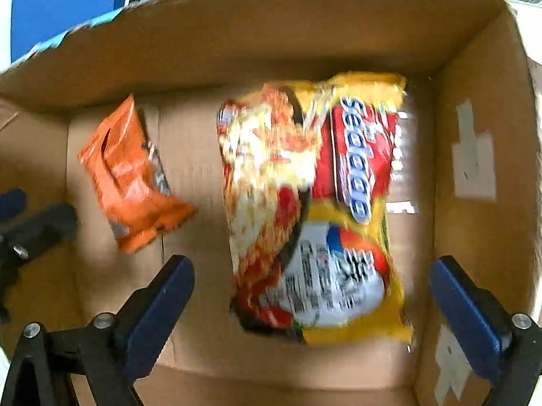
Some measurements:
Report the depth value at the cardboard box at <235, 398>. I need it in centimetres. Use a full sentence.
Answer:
The cardboard box at <235, 398> is at a depth of 16.0 cm.
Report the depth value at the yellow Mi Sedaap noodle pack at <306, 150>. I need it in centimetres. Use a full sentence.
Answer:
The yellow Mi Sedaap noodle pack at <306, 150> is at a depth of 13.8 cm.
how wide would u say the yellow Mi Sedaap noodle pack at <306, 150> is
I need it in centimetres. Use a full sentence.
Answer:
The yellow Mi Sedaap noodle pack at <306, 150> is roughly 7.9 cm across.
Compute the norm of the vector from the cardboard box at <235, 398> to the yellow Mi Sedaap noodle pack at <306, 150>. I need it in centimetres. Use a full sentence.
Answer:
The distance separating the cardboard box at <235, 398> and the yellow Mi Sedaap noodle pack at <306, 150> is roughly 18.1 cm.
